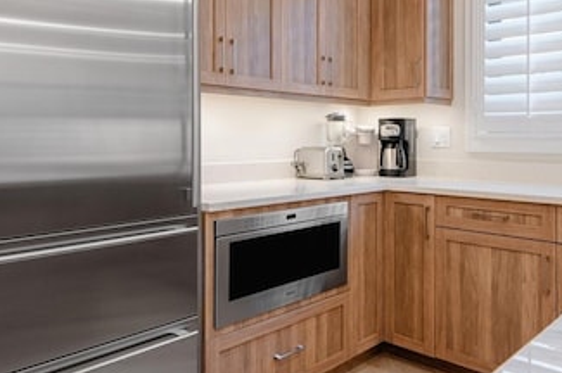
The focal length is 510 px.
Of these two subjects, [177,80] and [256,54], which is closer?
[177,80]

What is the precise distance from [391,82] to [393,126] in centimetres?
27

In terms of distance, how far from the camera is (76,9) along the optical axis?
1.49 metres

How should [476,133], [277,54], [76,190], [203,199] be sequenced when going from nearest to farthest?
[76,190]
[203,199]
[277,54]
[476,133]

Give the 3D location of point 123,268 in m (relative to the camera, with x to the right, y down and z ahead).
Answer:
(-0.50, 0.25, 1.67)

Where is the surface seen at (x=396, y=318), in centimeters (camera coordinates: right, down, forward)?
(62, 69, 276)

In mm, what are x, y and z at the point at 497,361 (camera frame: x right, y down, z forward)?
(996, 794, 2398)

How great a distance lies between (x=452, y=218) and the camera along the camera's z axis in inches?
98.3

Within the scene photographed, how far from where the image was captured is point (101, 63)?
1.56 meters

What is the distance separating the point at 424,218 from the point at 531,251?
20.6 inches

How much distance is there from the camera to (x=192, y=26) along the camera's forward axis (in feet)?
5.80

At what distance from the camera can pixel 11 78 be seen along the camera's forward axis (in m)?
1.38

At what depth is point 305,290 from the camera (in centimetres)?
235

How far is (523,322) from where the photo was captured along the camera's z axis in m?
2.30

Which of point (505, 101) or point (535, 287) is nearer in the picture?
point (535, 287)

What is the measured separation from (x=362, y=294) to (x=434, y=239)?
1.53 feet

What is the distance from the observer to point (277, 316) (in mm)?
2242

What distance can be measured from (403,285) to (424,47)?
1.31 m

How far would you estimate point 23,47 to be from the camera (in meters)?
1.40

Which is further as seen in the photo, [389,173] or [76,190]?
[389,173]

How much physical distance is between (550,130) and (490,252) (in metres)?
0.80

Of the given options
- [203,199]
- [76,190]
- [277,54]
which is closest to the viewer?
[76,190]

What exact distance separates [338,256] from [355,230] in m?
0.18
